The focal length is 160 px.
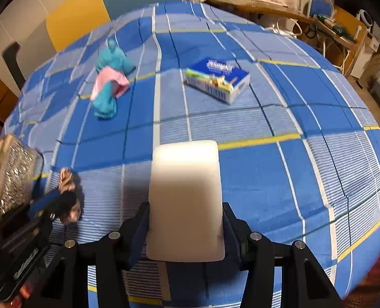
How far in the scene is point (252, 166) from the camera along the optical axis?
0.488 feet

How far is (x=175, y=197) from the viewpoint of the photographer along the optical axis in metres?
0.113

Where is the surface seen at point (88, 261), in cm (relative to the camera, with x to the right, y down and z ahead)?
(-5.4, 5.6, 5.5)

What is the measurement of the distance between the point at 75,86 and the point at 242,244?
0.449 meters

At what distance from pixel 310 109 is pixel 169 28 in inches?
13.46

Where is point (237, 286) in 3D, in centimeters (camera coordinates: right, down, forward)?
(4.4, 11.6, 9.7)

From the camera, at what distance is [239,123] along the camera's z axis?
17.4 centimetres

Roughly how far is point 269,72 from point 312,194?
196 millimetres

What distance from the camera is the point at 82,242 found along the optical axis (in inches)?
5.13

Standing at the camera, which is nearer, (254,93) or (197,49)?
(254,93)

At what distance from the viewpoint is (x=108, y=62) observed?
8.03 inches

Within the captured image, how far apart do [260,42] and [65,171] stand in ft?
1.403

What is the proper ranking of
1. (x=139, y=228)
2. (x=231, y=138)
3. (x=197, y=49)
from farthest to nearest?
(x=197, y=49) > (x=231, y=138) > (x=139, y=228)

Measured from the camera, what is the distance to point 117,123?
20.3 centimetres

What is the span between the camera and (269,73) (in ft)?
0.685

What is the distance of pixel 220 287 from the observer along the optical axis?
99 mm

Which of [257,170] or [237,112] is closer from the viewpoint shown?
[257,170]
